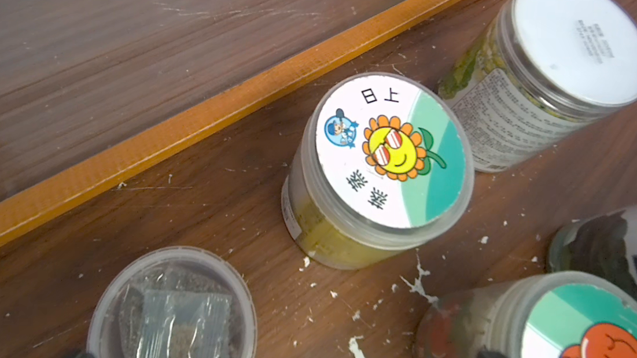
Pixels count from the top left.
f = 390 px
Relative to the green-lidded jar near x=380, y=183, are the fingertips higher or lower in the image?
lower

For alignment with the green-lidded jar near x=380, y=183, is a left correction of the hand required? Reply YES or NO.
NO

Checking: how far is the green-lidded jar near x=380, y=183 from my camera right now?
roughly 7.1 inches

